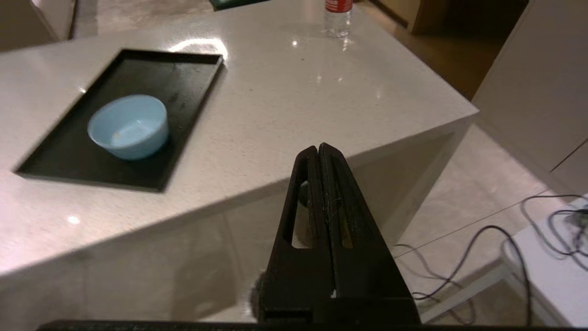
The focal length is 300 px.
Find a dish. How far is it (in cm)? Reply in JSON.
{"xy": [128, 126], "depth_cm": 53.1}
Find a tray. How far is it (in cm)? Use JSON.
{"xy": [183, 87], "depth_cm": 60.3}
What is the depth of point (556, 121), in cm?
134.4
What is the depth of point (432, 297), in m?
1.143
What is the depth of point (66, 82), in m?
0.619
